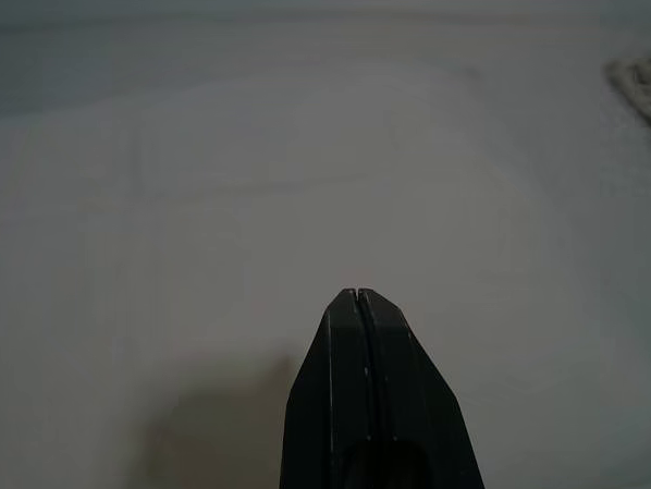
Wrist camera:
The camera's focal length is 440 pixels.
distance from camera to point (425, 447)? (in cm) Format: JSON
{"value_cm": 6.4}
Point (613, 23) vs point (177, 298), which is nearer the lens? Format: JSON
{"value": "point (177, 298)"}
Checking: how far is point (101, 207) from my camera right now? (in cm) Format: JSON
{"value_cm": 26.0}
Tell me how far it is between point (135, 380) and point (101, 207). (in cm) Format: JSON
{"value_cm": 11.0}
Give me the direct distance from point (425, 447) to point (169, 179). (in cm) Format: JSON
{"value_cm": 24.9}
Is point (150, 331) in excess of 47 cm from the lens? Format: JSON
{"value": false}
Find the real distance, not the image one, between point (613, 23) and point (150, 331). (in cm) Format: JSON
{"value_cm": 97.0}
What's the range from the camera to point (169, 179)? (in cm) Format: JSON
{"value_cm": 27.5}
